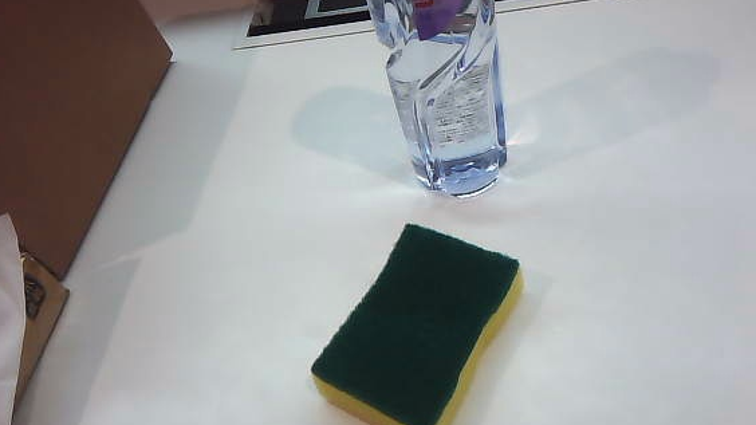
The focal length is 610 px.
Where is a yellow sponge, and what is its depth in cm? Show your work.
Position in the image: (420, 326)
Edges: (367, 421), (463, 241)
Size in pixels = sqrt((463 - 367)^2 + (421 - 241)^2) = 204 px
Physical size: about 10.6 cm
Depth = focal length * physical size / size in pixels = 610 * 10.6 / 204 = 31.7 cm
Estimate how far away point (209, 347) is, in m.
0.358
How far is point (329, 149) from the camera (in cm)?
43.8
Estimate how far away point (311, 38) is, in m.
0.522
